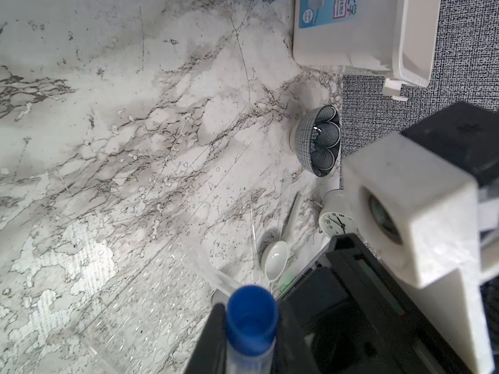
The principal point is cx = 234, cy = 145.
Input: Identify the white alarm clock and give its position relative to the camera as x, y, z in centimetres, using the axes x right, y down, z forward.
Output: 18.3, 12.9, 59.3
